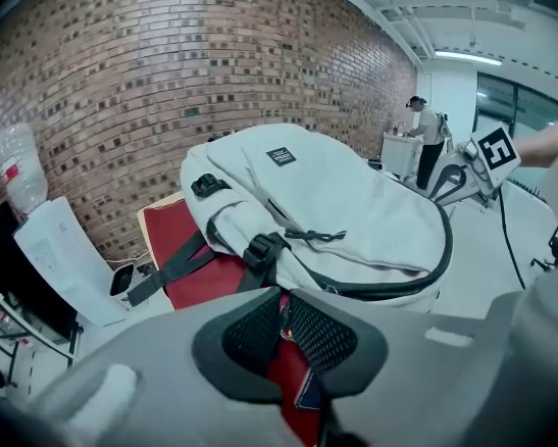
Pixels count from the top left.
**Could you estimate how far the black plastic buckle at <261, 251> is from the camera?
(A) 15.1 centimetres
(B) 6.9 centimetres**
(A) 15.1 centimetres

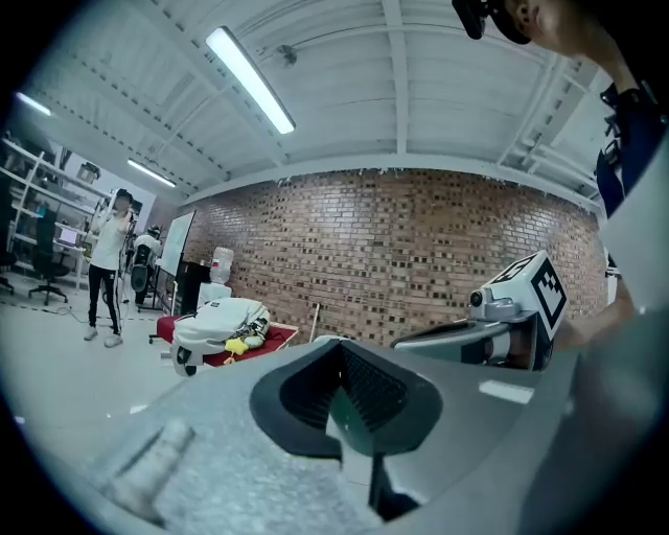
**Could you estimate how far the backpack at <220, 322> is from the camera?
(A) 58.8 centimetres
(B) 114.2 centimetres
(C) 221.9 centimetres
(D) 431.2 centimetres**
(A) 58.8 centimetres

